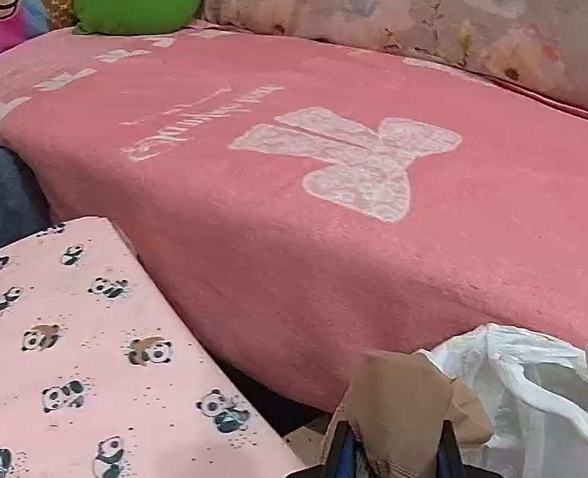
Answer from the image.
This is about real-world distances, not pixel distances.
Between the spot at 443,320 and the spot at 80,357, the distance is 29.6 cm.
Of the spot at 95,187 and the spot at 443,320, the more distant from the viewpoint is the spot at 95,187.
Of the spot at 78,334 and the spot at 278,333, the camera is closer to the spot at 78,334.
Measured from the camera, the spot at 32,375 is 29.5 cm away.
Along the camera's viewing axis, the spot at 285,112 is 59.6 cm out.
